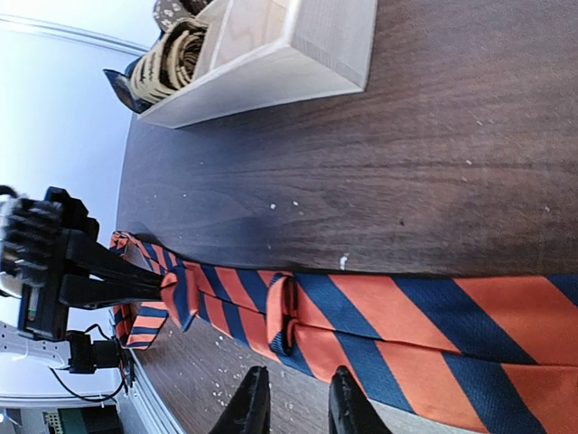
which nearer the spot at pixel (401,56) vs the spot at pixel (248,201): spot at pixel (401,56)
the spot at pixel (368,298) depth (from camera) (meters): 0.132
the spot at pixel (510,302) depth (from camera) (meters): 0.086
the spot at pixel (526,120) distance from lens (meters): 0.087
